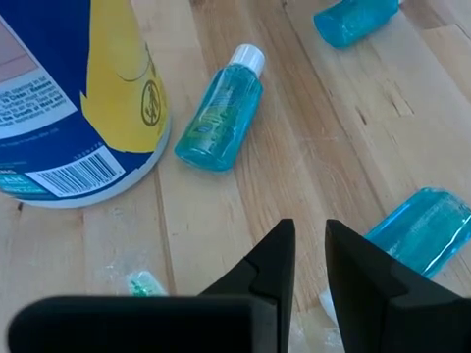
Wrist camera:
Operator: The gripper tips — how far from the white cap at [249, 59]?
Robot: 145mm
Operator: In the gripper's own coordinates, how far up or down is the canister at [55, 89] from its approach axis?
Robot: 46mm up
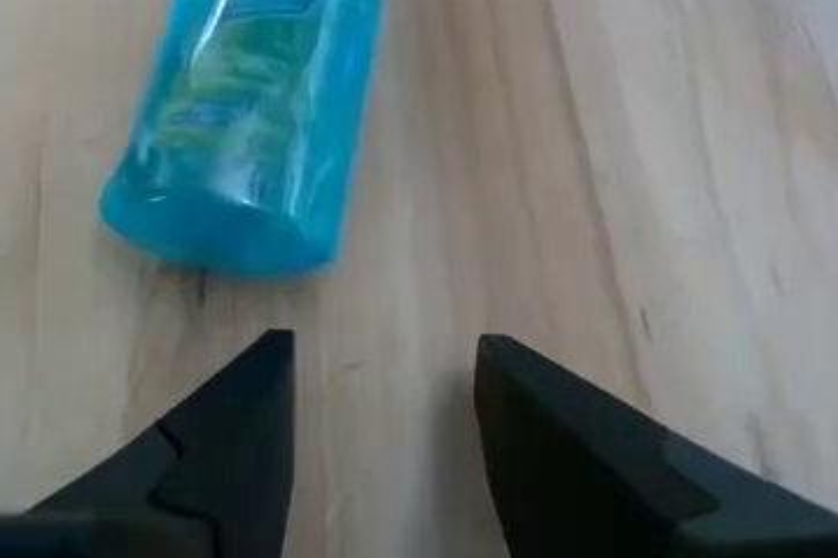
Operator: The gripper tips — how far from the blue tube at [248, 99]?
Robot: 43mm
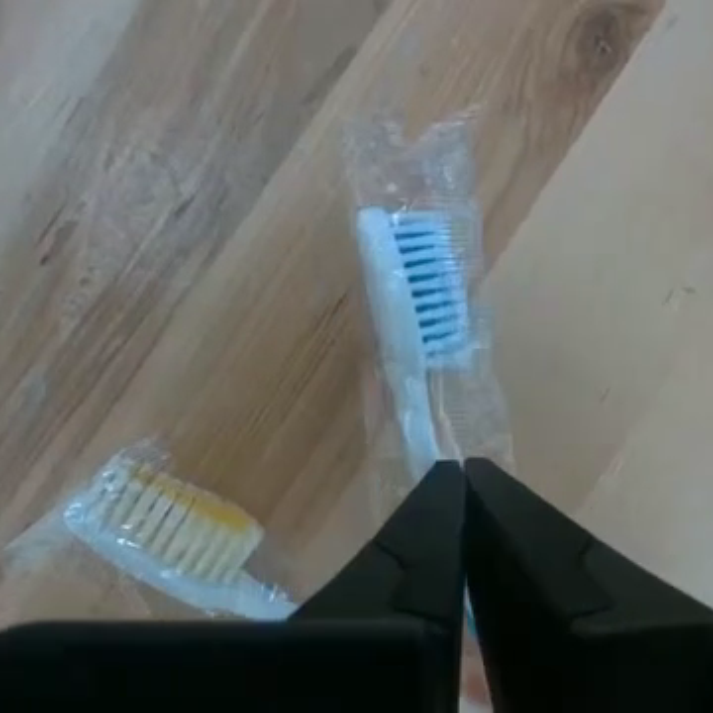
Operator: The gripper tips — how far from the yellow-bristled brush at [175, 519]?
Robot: 52mm
